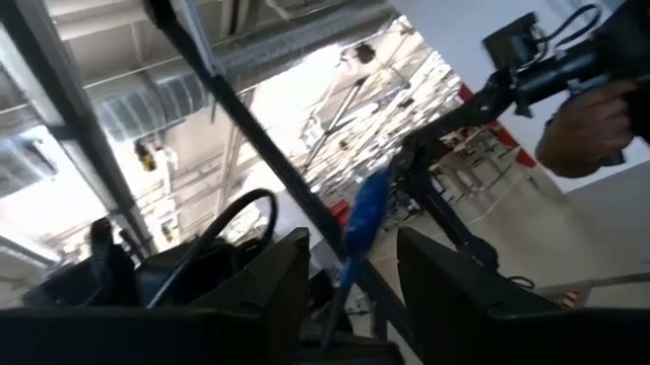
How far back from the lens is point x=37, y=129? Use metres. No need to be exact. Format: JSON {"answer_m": 1.96}
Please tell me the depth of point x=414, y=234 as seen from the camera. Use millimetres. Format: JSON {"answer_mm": 97}
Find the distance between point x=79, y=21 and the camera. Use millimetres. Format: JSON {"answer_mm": 1811}
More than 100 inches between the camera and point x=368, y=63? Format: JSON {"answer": true}
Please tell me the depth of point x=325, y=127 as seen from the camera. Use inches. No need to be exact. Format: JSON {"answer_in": 194}
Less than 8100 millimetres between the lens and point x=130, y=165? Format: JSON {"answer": true}
